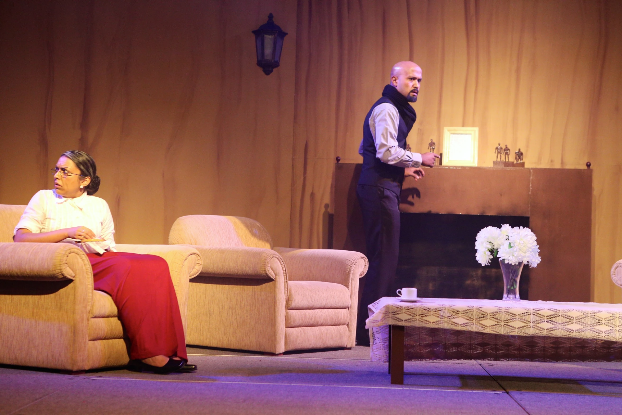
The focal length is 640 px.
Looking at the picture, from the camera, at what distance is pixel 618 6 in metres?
4.98

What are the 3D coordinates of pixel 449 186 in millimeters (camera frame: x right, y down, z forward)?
(1005, -152, 4652)

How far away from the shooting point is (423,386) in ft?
8.69

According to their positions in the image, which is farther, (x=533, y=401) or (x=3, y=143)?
(x=3, y=143)

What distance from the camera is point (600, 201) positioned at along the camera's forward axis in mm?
4969

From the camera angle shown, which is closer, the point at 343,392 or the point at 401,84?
the point at 343,392

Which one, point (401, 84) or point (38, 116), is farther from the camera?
point (38, 116)

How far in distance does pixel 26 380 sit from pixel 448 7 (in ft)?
13.4

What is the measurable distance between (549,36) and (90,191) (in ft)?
12.2

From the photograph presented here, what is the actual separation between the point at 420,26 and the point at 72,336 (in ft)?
11.9

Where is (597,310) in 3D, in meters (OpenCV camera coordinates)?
(1.17, 0.42, 2.60)

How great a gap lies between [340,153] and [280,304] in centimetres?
198

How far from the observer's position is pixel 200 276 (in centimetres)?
364

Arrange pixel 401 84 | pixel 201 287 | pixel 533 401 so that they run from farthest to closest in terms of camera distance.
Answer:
pixel 401 84 > pixel 201 287 > pixel 533 401

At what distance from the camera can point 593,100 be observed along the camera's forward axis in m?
4.99

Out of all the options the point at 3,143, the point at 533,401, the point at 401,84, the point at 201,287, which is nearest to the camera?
the point at 533,401

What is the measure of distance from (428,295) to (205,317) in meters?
1.96

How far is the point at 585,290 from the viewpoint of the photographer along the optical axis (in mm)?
4617

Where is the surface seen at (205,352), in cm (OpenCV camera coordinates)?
(-58, 80, 352)

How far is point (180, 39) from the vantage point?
16.8ft

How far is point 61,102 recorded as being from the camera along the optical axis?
5.12m

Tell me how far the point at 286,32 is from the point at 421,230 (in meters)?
1.90

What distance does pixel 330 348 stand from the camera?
3764mm
